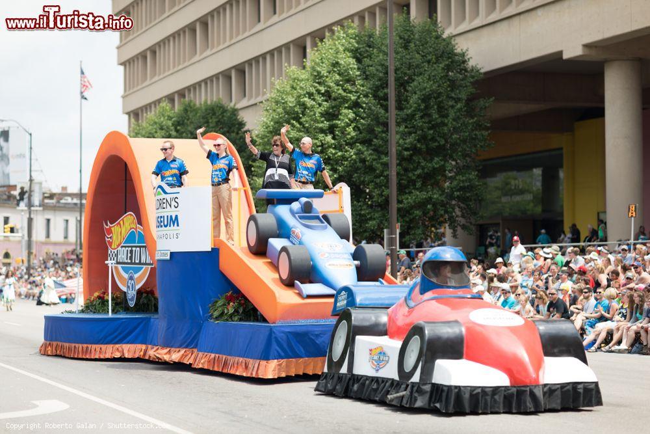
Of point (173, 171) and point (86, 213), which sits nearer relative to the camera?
point (173, 171)

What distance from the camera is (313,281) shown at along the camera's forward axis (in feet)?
51.3

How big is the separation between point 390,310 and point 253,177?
99.7 ft

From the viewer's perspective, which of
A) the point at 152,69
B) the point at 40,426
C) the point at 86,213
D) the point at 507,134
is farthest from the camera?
the point at 152,69

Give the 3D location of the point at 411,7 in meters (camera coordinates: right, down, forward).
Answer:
(3.84, -9.34, 45.16)

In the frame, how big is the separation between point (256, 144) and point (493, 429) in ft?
113

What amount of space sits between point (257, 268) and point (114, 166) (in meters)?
7.36

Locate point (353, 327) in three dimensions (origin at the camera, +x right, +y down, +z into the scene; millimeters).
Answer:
(362, 1416, 12969)

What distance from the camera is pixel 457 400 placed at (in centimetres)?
1095

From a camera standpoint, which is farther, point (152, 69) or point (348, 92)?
point (152, 69)

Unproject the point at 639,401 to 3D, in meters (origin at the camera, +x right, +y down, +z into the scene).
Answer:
(3.99, 2.33, 12.84)

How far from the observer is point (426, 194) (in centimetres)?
3666

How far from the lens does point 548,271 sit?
86.0 ft

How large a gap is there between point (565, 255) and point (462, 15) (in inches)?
582

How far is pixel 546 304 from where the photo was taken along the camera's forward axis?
74.0 feet

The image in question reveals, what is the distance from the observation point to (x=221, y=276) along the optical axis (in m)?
16.7

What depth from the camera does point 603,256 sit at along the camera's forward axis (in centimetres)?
2614

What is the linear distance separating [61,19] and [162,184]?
18195mm

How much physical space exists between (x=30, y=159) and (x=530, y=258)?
149 feet

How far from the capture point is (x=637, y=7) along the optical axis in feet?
104

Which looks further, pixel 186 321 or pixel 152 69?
pixel 152 69

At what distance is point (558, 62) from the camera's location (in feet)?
132

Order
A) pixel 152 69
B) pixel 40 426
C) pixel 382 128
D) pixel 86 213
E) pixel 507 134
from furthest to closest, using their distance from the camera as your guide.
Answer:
pixel 152 69 > pixel 507 134 > pixel 382 128 > pixel 86 213 > pixel 40 426
